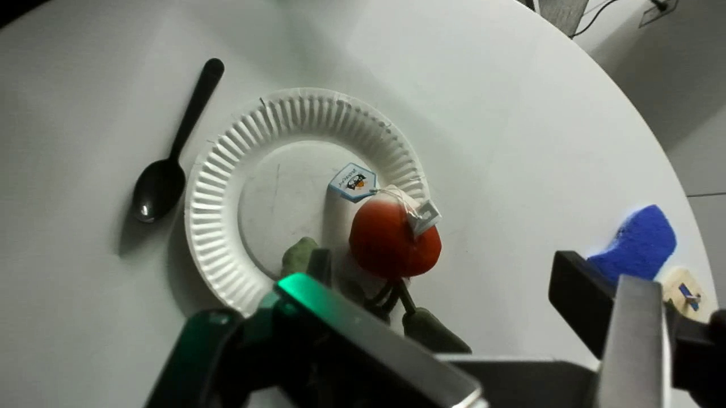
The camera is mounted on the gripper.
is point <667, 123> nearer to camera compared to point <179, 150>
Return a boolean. false
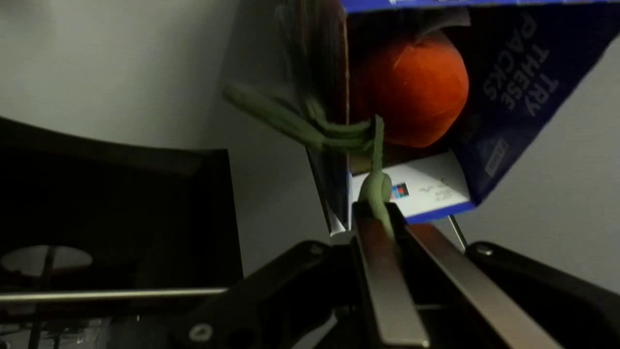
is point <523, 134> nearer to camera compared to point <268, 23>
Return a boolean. true
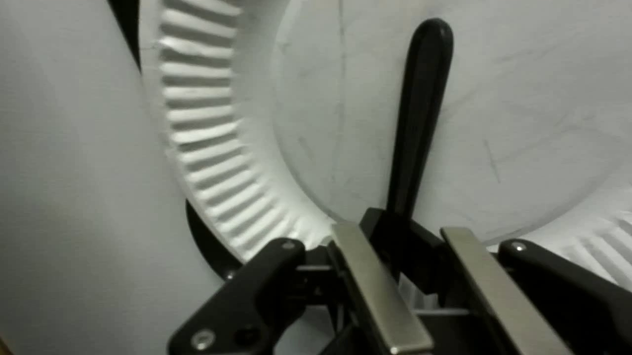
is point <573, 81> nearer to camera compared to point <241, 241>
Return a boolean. true
